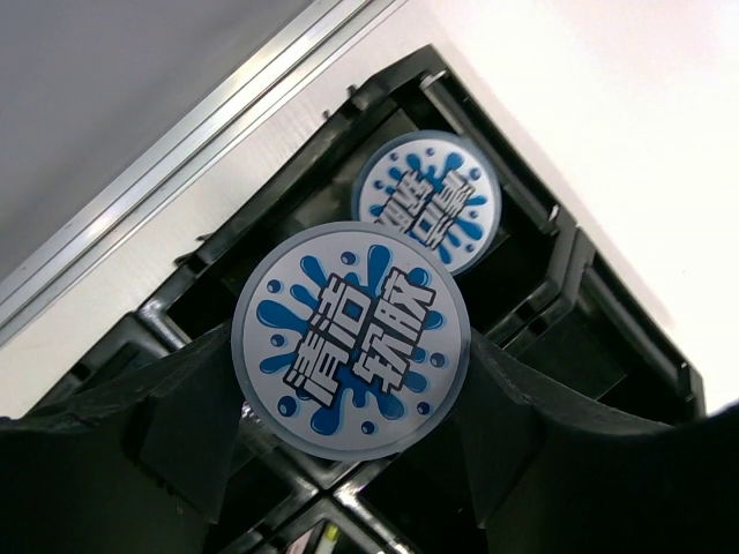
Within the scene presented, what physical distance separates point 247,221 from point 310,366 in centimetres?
9.2

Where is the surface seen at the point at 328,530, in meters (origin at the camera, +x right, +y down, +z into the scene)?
(-0.026, 0.160, 0.289)

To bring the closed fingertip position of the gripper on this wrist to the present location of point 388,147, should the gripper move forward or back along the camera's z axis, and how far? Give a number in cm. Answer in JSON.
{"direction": "forward", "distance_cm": 3.8}

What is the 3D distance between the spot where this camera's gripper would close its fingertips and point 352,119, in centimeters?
8.6

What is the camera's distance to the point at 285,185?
0.18m

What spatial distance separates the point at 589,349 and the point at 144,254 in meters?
0.28

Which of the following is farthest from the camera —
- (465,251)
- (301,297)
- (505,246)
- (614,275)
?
(505,246)

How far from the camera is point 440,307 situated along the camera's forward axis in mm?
122

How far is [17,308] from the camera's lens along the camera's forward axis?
292 millimetres

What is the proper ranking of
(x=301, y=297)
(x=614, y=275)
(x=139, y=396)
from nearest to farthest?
1. (x=139, y=396)
2. (x=301, y=297)
3. (x=614, y=275)

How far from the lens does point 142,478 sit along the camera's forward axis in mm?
78

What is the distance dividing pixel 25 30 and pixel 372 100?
0.12m

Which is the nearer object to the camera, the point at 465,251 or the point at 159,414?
the point at 159,414

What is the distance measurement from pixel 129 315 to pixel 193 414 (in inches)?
4.45

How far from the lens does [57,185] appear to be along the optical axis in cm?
25.3

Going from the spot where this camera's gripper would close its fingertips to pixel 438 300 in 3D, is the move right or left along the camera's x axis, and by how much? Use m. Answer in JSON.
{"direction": "right", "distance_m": 0.024}

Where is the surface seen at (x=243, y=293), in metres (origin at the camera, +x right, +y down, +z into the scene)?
(-0.033, 0.003, 0.117)

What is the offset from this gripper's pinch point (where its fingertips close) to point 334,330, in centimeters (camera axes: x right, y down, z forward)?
(-0.3, -0.4, -3.1)

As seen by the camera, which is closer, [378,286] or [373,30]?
[378,286]

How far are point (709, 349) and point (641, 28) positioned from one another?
0.20 metres

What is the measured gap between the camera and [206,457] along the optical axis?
0.11m

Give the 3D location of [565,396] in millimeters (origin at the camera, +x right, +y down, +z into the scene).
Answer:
(37, 22, 85)

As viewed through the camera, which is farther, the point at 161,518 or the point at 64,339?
the point at 64,339

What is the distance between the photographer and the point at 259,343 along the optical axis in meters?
0.12

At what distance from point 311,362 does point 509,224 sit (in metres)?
0.17

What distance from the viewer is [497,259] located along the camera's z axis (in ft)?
0.88

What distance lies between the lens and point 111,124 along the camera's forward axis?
238mm
